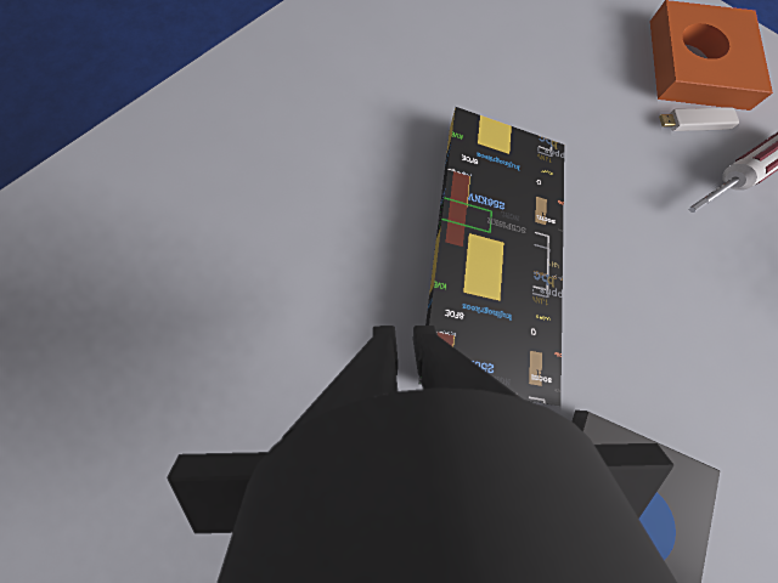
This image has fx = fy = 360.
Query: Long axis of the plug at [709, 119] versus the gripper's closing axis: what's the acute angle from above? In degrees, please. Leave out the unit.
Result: 2
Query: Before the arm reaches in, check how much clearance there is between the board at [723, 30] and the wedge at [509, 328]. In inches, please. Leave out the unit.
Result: 3
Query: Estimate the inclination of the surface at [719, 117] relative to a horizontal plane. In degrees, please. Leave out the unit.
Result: 3
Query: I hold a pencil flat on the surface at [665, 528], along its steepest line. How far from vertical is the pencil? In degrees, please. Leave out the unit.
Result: 90
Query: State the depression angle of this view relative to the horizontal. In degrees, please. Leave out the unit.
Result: 74
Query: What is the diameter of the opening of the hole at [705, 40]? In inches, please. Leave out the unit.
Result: 1
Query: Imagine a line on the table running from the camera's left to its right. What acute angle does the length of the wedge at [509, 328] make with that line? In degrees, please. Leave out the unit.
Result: 82
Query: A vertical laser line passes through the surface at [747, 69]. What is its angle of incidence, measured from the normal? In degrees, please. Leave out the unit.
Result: 0
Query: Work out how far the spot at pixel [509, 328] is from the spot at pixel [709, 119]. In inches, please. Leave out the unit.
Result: 7
